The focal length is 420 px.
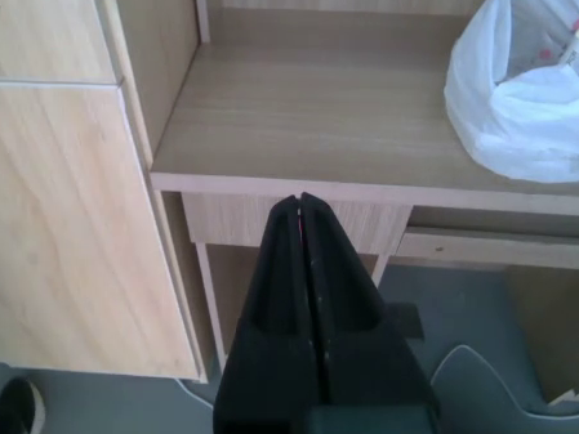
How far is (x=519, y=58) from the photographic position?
0.53 metres

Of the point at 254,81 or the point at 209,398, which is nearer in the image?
the point at 254,81

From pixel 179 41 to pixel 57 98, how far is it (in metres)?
0.21

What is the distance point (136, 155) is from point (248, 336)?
400 mm

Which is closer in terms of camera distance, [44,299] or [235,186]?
[235,186]

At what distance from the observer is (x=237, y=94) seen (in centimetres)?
55.9

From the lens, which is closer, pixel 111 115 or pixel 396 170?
pixel 111 115

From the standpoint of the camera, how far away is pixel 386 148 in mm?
506

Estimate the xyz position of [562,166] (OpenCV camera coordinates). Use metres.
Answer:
(0.287, -0.053, 0.465)

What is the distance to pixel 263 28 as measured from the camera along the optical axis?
0.68 m

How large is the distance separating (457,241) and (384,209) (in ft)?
0.38

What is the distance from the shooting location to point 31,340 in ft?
2.48

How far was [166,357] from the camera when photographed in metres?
0.79

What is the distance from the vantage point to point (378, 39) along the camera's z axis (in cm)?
68.2

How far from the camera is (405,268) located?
1.17 m

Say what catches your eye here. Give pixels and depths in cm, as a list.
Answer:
- bag [548, 98]: 43.6 cm

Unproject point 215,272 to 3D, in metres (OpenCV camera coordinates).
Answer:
(-0.115, 0.087, 0.649)

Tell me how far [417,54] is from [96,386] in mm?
927
